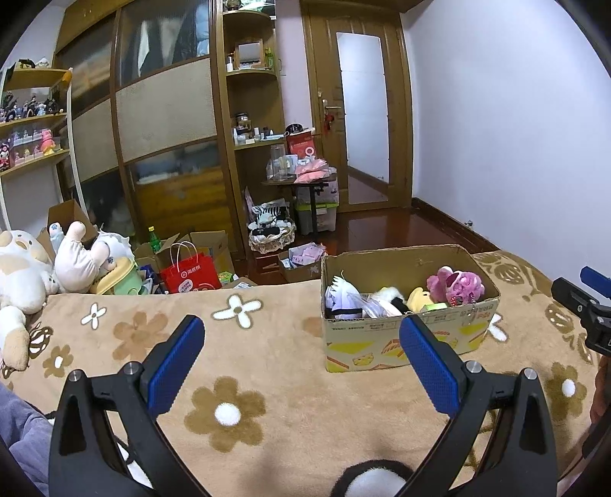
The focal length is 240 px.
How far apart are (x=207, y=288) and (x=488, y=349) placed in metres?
1.002

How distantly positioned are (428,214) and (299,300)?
1868 mm

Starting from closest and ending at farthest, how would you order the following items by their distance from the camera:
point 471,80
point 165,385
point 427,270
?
point 165,385 → point 427,270 → point 471,80

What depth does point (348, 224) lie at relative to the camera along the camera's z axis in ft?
6.116

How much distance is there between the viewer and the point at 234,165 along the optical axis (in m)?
1.176

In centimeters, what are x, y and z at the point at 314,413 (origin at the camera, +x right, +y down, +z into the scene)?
(1.4, 20.1, 23.8)

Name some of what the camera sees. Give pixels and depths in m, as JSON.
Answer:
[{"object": "tan flower-patterned fleece blanket", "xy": [267, 421], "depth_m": 0.231}]

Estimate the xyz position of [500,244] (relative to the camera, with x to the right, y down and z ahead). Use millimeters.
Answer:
(1250, -34, 1095)

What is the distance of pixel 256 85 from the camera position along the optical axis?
47.04 inches

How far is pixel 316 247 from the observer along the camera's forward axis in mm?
1254

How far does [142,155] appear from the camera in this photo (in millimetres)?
1056

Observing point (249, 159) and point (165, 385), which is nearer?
point (165, 385)

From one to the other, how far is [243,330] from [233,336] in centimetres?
2.1

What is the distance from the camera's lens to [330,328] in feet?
0.806

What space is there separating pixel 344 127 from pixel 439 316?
1.829 meters

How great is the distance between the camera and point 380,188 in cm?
204.0

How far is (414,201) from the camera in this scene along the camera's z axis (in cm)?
205.9

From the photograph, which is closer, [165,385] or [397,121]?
[165,385]
